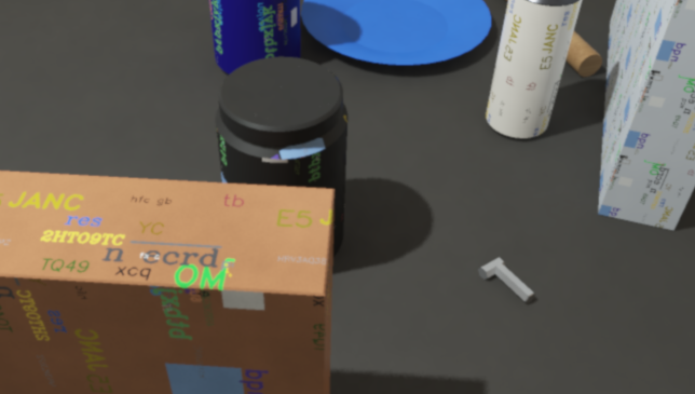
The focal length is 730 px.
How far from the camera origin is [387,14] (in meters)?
0.76

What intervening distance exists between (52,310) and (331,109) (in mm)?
200

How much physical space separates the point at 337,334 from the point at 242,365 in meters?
0.16

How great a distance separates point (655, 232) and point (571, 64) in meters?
0.21

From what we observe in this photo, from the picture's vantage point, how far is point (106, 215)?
1.012 ft

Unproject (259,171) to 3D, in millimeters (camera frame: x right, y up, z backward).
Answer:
(-53, 16, -436)

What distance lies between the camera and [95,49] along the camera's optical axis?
709 millimetres

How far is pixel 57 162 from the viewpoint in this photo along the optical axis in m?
0.59

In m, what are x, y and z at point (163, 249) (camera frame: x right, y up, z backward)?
(-0.075, -0.021, -0.295)

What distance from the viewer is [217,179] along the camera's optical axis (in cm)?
57.9

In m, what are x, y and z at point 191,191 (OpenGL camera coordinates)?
(-0.069, 0.002, -0.320)

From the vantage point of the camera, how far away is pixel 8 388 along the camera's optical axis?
34.2cm

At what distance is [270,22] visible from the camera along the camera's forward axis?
2.073 ft

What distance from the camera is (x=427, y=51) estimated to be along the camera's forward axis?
707 mm

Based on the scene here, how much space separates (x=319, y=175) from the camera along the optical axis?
44.7cm
